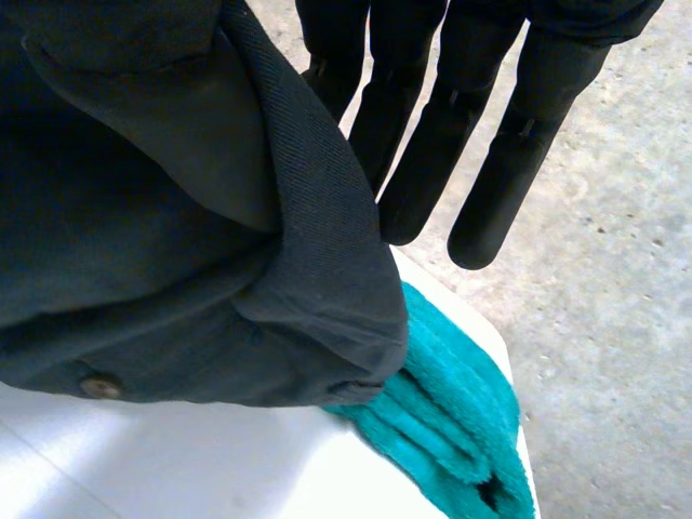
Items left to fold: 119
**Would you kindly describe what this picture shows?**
Black robotic fingers are beside a dark piece of fabric with a button, which lies on a white surface partly over a fluffy teal cloth, with a speckled grey floor below.

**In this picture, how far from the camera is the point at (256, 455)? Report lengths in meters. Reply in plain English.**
The range from the camera to the point at (256, 455) is 0.243 m.

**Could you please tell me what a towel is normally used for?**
A towel is normally used for drying or wiping things.

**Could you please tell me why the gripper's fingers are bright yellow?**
They're actually black, not yellow.

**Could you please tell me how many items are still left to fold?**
There are 119 items left to fold.

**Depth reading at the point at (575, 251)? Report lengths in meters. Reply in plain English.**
Measured from the camera, the point at (575, 251) is 0.615 m away.

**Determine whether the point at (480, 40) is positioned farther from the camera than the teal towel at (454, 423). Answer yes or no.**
no

